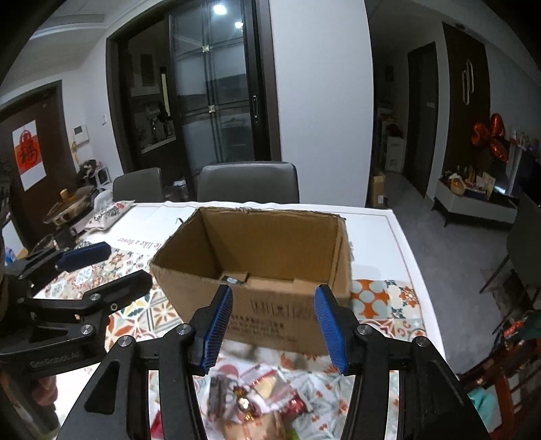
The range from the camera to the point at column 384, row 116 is 2.84 m.
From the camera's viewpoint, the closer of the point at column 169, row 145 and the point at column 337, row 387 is the point at column 337, row 387.
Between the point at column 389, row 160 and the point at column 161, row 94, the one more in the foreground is the point at column 161, row 94.
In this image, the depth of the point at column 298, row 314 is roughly 0.20 m.
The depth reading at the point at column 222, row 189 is 0.72 m.
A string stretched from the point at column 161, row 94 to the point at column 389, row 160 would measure 3.74 m.
